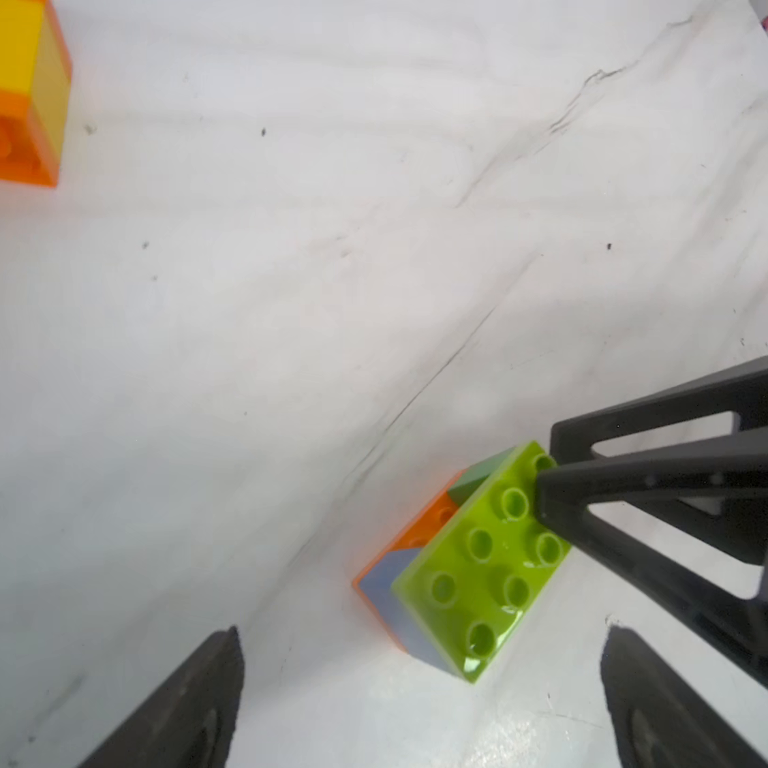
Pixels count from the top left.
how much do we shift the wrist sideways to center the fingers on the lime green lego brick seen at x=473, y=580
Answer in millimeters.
14 millimeters to the right
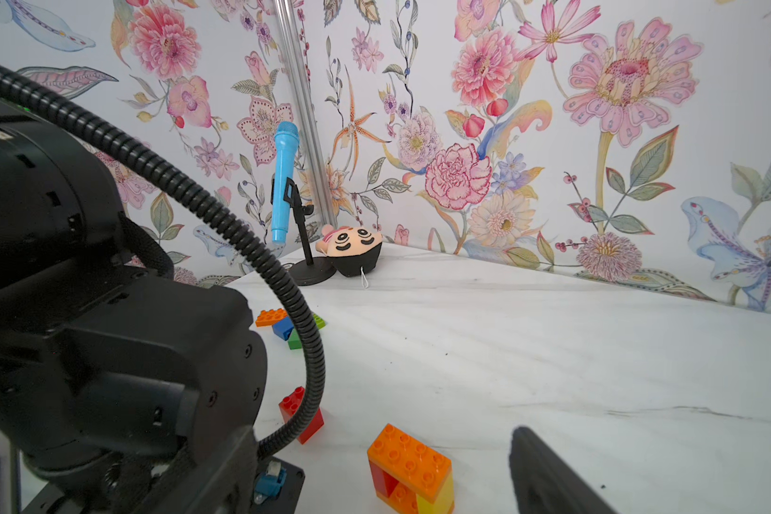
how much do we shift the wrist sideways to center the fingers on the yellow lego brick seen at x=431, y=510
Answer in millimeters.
37 millimeters to the right
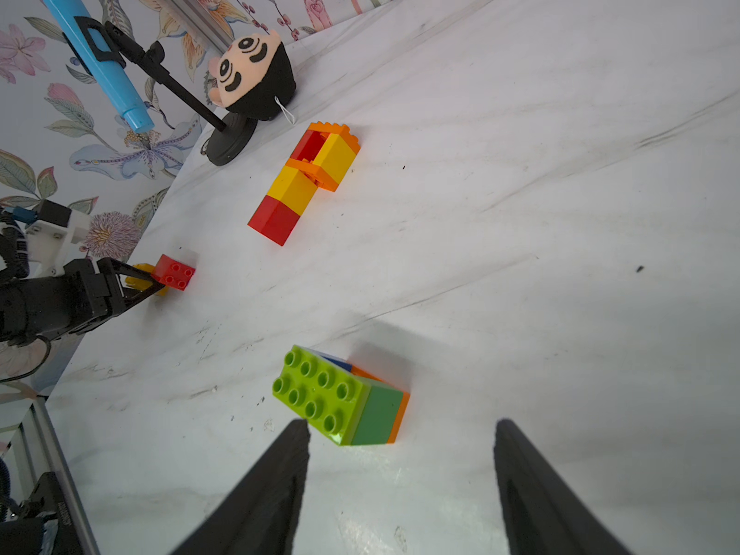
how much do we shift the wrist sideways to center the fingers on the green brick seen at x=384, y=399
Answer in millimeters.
11 millimeters to the left
